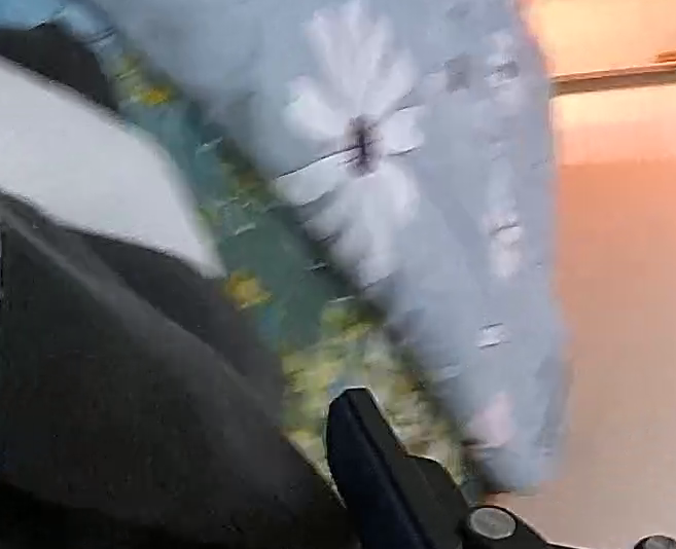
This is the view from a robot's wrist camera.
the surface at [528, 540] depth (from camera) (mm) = 83
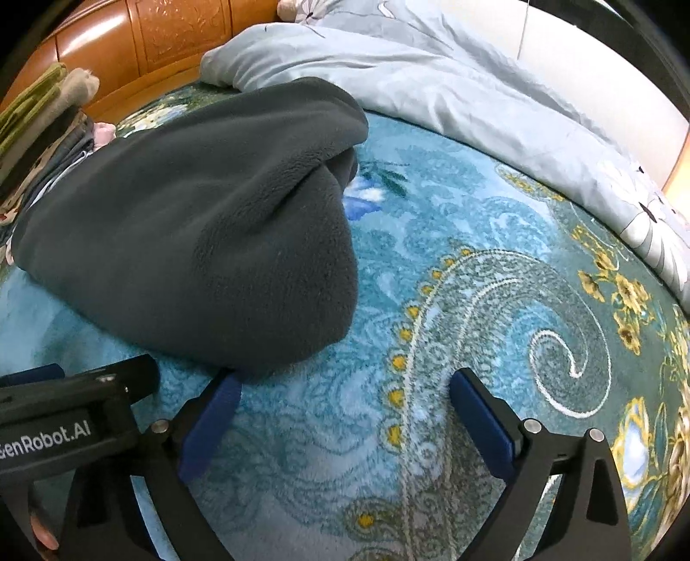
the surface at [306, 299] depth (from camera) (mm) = 91
